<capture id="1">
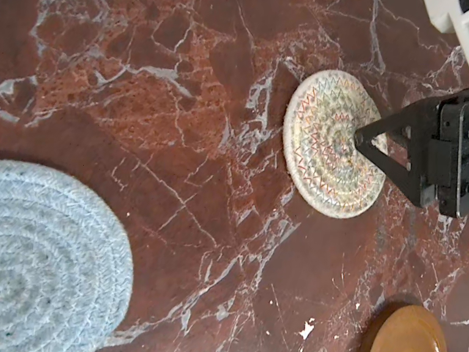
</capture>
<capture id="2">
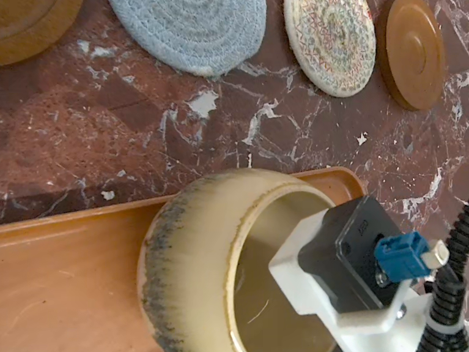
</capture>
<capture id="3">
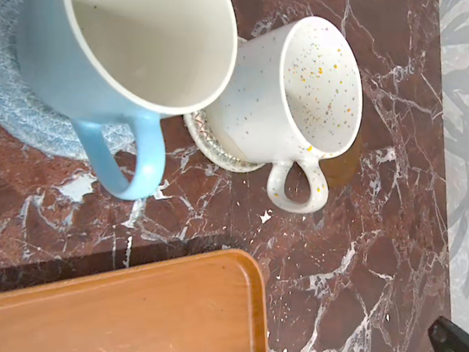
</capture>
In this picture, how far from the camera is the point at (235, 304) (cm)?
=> 34.5
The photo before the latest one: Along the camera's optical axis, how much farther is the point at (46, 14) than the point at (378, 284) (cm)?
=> 7.8
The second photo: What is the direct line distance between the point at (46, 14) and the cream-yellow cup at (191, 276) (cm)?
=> 13.6
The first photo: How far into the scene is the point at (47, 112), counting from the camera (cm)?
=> 23.0
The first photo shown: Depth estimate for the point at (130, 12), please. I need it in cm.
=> 25.2
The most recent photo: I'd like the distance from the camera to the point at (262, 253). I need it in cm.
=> 37.2
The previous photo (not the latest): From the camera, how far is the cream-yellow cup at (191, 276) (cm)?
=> 17.5
